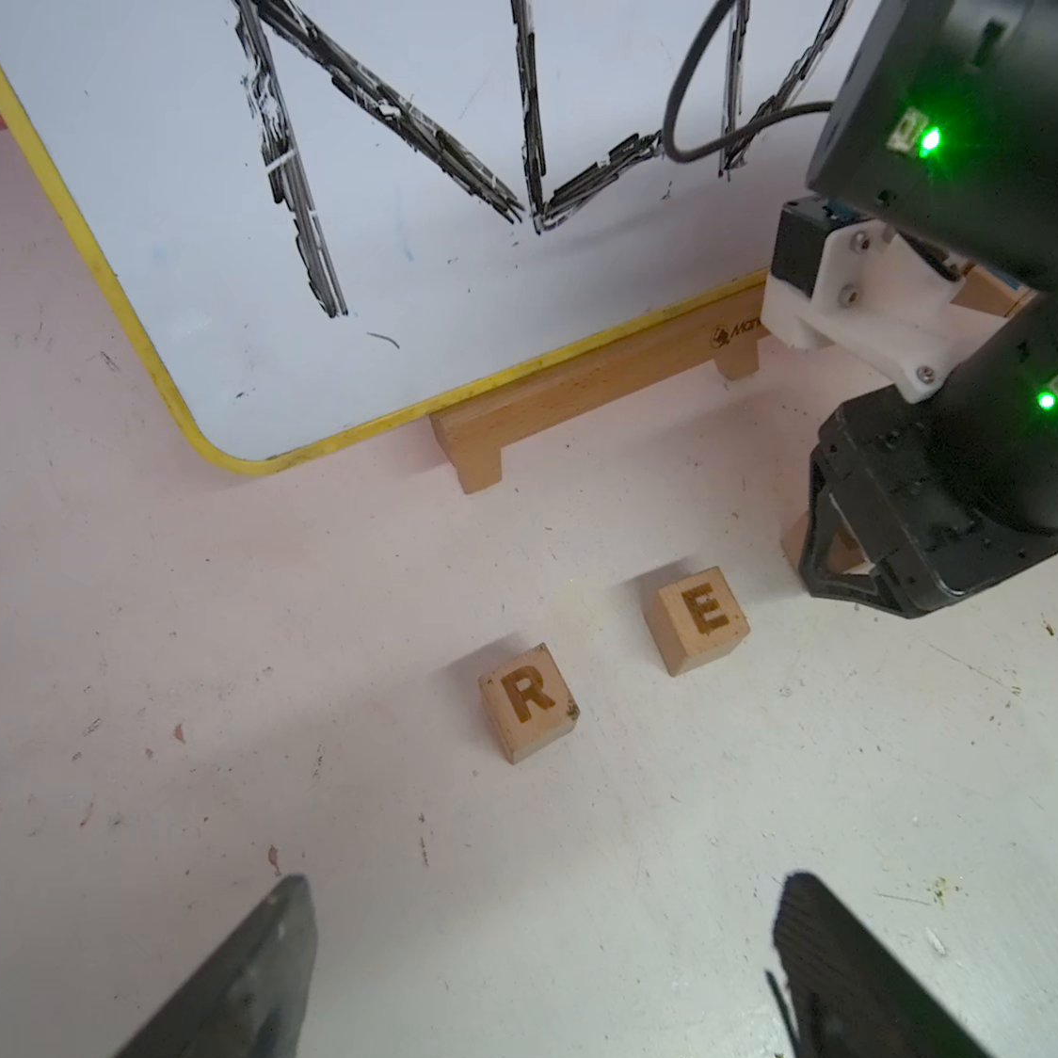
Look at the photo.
On screen, must the wooden stand at (715, 335) move down or up to reach the small light-wood cube at (534, 712)?
[A] up
[B] down
=> B
For a robot that picked up the small light-wood cube at (534, 712), which way would it carry it to reach the wooden stand at (715, 335), left or right in the frame?
[A] left
[B] right
=> B
Is the small light-wood cube at (534, 712) more than 1.6 centimeters wide from edge to edge?
[A] No
[B] Yes
=> B
